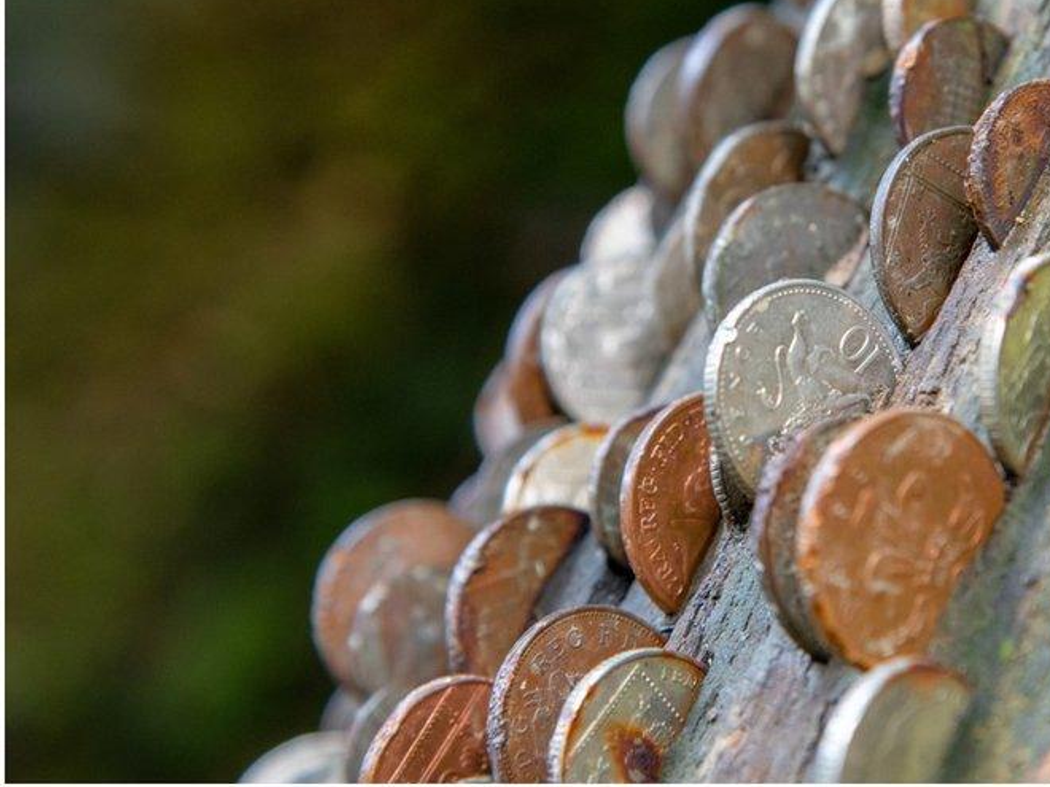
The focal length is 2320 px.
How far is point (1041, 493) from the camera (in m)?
0.228
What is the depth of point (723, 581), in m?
0.257
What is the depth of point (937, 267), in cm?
25.9
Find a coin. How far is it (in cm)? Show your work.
Pixel: (893, 530)
Edge pixels: (842, 657), (937, 412)
Size in the image = sqrt((937 - 842)**2 + (657 - 412)**2) = 263 px
True size ~ 2.5 cm
Depth = focal length * true size / size in the image = 2320 * 2.5 / 263 = 22.1 cm
